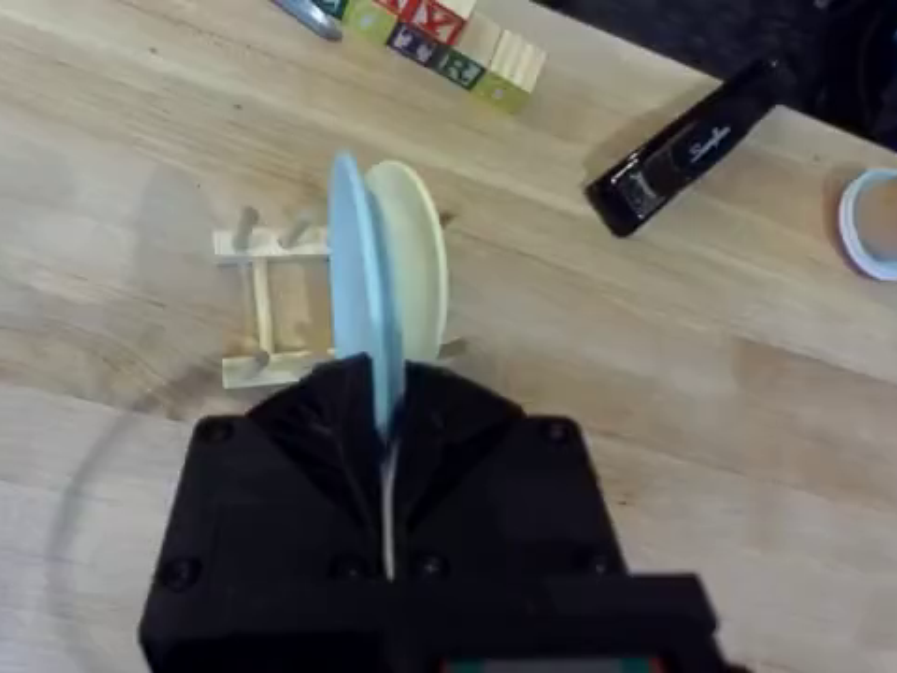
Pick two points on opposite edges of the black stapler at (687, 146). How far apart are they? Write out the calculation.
Physical span ≈ 15.1 cm
Edges: (600, 216), (779, 74)
Span in the image = √((779 − 600)² + (216 − 74)²) = 228 px
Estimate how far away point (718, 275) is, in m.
0.462
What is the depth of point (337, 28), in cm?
40.5
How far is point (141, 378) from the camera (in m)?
0.352
